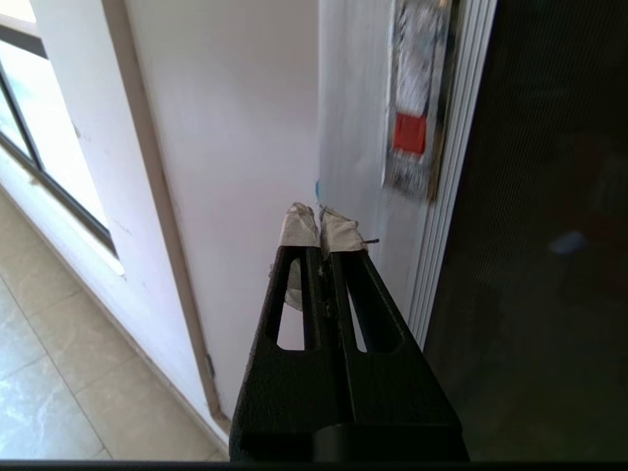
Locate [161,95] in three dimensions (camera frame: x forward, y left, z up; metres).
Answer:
(0.696, 0.262, 0.238)

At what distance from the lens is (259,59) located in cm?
49.6

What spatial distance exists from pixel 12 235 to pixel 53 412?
1.294 meters

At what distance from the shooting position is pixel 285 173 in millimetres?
560

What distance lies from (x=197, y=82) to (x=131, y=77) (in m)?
0.209

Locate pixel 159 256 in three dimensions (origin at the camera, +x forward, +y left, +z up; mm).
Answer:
(974, 372, -49)

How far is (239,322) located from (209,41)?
55.5 cm

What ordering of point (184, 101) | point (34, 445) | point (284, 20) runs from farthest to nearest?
point (34, 445), point (184, 101), point (284, 20)

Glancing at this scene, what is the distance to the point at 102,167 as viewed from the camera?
38.24 inches

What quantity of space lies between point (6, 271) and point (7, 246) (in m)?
0.199

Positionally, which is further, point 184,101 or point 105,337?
point 105,337

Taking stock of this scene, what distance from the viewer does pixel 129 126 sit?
0.773m

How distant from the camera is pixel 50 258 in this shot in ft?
7.392

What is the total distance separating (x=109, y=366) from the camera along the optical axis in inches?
69.04

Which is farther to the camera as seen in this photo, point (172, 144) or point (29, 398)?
point (29, 398)

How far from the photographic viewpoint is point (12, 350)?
71.39 inches

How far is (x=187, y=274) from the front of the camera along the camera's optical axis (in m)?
0.984

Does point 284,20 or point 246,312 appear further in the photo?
point 246,312

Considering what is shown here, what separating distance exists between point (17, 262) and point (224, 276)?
202.9 centimetres

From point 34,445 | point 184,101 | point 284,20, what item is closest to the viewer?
point 284,20

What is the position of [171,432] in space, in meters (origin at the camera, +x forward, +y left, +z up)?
(1.530, 0.538, -0.738)

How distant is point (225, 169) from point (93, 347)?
5.208 ft

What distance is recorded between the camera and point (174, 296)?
102.4 cm
